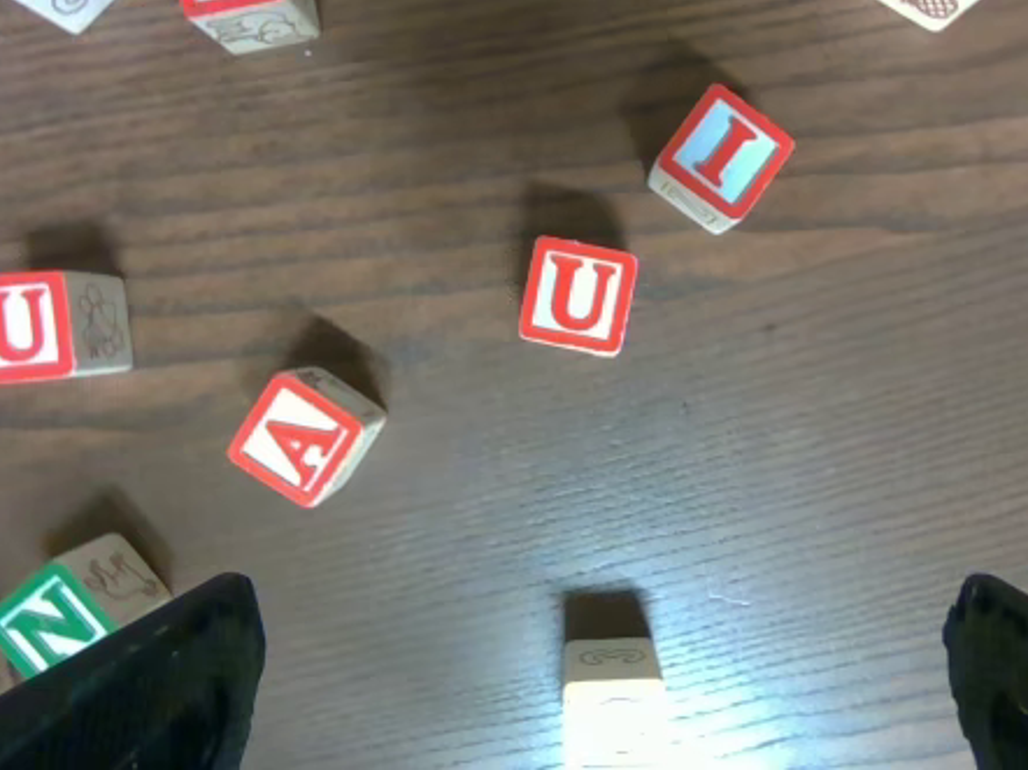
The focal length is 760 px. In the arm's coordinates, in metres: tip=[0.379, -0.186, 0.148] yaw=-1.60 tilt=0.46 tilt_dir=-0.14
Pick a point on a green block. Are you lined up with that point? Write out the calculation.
Green block: pixel (47, 622)
Where the gripper would land: (568, 453)
Offset right in the picture ≈ -0.149 m
Offset up in the picture ≈ -0.046 m
Picture right, in the arm's axes = (cos(yaw), sin(yaw)) = (cos(-1.60), sin(-1.60)) = (-0.029, -1.000)
Picture up, in the arm's axes = (-sin(yaw), cos(yaw)) = (1.000, -0.029)
Move = offset right × picture right + offset up × picture up = -0.149 × (-0.029, -1.000) + (-0.046) × (1.000, -0.029) = (-0.042, 0.150) m
Target = tip + move = (0.379, -0.186) + (-0.042, 0.150) = (0.337, -0.036) m
Length of the move = √((-0.042)² + 0.150²) = 0.156 m
Lined up (within 0.02 m)? 0.156 ≥ 0.02, so no
